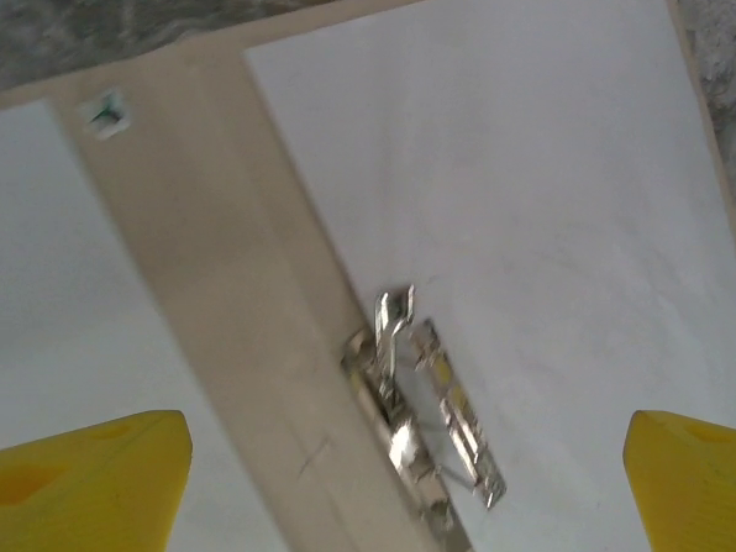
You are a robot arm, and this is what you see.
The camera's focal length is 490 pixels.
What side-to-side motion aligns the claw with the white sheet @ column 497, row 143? My estimate is 3.7 cm right.
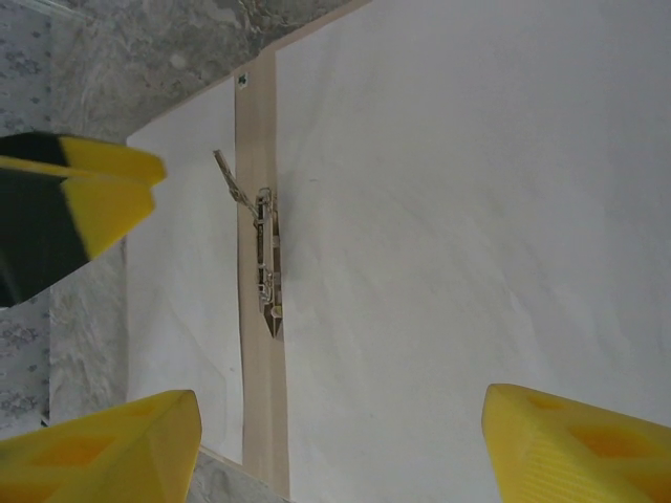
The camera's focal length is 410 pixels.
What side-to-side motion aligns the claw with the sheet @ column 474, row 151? My estimate is 6.3 cm right.
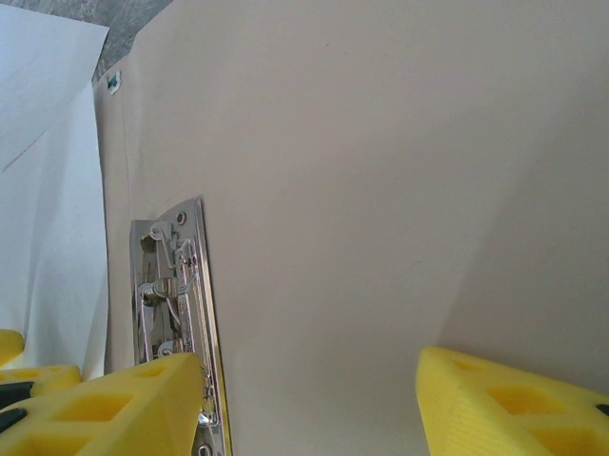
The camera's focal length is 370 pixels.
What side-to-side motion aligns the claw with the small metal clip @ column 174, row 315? My estimate is 5.4 cm left.
